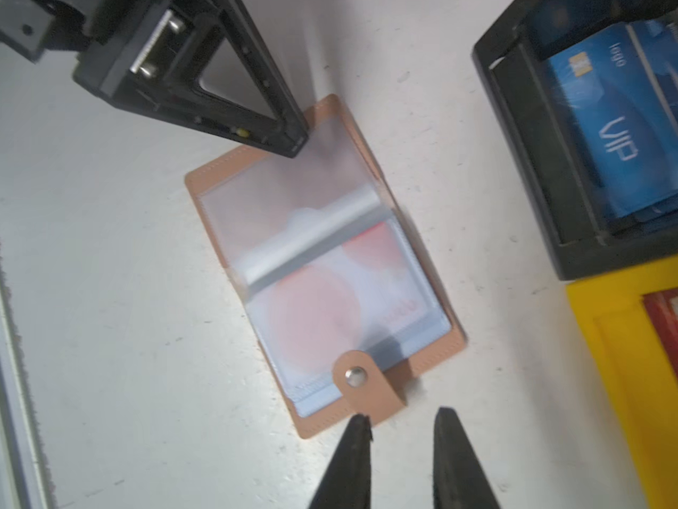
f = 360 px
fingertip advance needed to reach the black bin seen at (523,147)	10.6cm.
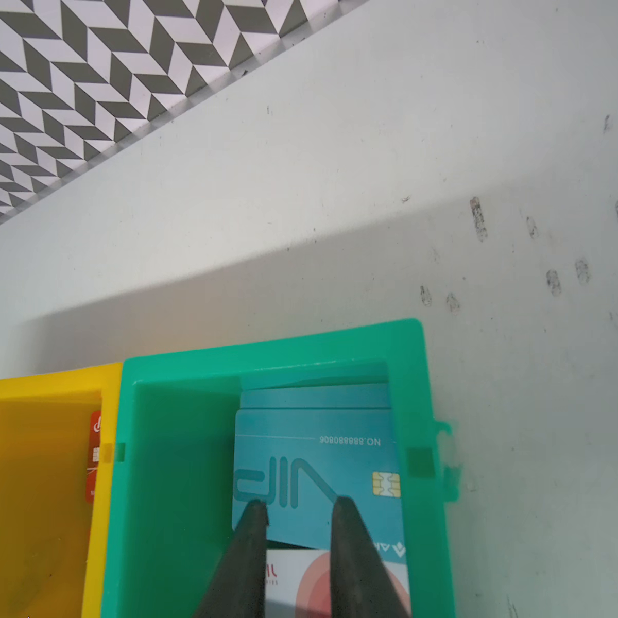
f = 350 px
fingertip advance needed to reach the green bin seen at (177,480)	4.1cm.
